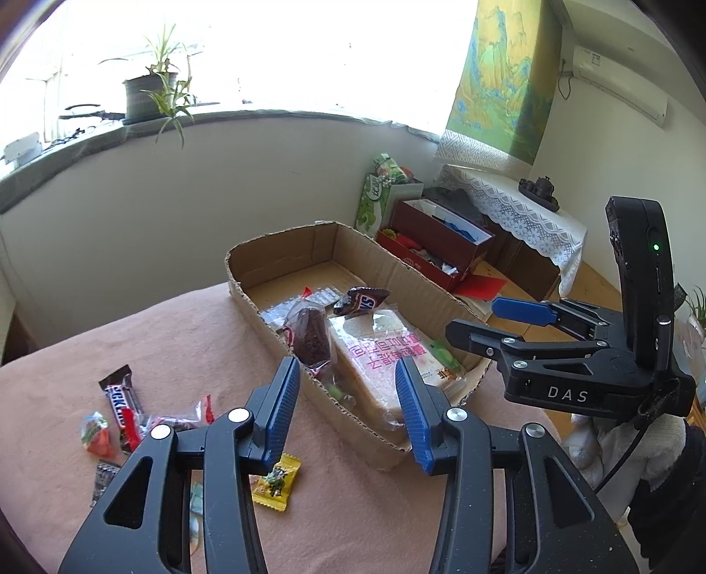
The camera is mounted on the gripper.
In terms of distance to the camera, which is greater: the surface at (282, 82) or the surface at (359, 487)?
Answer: surface at (282, 82)
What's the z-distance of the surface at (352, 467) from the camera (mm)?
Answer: 184
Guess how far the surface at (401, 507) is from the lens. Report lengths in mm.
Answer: 160
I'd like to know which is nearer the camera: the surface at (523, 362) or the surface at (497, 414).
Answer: surface at (523, 362)
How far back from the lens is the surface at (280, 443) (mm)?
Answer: 78
